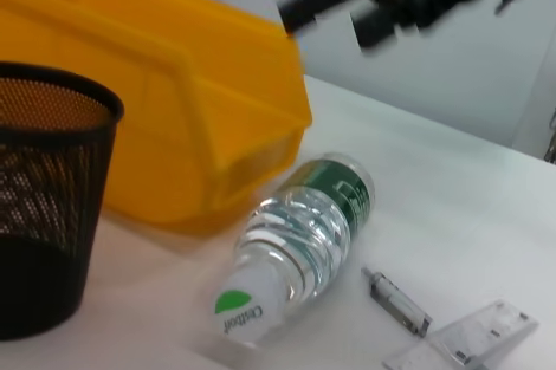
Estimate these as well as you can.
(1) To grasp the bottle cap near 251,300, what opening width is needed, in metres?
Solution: 0.038 metres wide.
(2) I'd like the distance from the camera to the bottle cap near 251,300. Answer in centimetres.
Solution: Roughly 34.3 centimetres from the viewpoint.
